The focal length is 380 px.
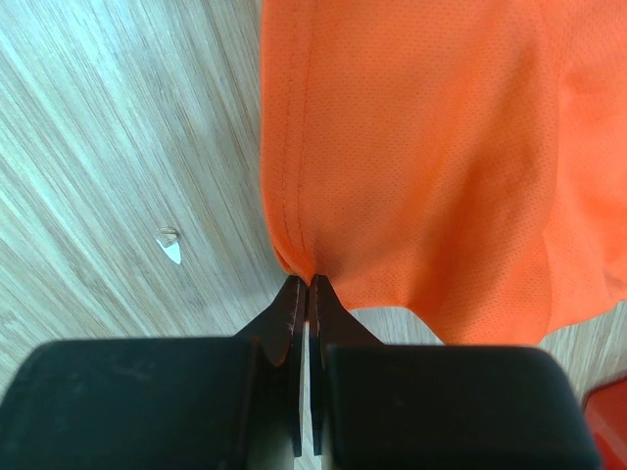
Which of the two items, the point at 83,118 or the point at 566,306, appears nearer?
the point at 83,118

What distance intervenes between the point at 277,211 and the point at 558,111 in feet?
0.332

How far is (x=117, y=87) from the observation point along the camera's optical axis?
0.103 m

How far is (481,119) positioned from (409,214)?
1.58 inches

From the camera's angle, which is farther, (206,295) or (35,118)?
(206,295)

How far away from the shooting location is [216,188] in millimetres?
125

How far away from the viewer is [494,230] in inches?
5.52

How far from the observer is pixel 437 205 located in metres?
0.143

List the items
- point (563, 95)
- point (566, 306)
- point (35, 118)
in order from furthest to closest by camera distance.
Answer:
point (566, 306) → point (563, 95) → point (35, 118)

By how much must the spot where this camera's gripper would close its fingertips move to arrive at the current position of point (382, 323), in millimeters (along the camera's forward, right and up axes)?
(29, 34, -23)

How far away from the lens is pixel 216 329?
0.517ft

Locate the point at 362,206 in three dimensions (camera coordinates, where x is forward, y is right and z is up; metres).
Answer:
(0.135, 0.017, 0.010)

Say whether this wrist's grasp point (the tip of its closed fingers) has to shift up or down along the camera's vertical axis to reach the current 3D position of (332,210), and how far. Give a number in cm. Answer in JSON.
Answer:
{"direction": "up", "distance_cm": 2.7}

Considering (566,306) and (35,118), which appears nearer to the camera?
(35,118)

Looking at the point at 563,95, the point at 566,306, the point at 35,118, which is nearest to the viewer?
the point at 35,118

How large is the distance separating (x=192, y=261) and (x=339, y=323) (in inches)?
2.72

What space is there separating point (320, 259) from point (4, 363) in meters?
0.126

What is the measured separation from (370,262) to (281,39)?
0.278 feet

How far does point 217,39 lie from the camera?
10.2 centimetres

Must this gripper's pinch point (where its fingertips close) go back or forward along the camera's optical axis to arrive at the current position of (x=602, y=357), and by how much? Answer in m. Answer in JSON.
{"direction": "forward", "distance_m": 0.092}

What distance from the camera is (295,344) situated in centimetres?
8.1

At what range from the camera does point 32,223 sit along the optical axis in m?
0.118

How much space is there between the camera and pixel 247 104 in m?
0.113

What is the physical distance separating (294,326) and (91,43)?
0.287ft

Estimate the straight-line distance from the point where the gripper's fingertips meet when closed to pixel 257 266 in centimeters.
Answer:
2.0

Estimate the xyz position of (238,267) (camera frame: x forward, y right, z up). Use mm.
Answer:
(144, -29, -12)

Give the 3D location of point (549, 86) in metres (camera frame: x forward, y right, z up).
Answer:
(0.119, 0.073, 0.046)
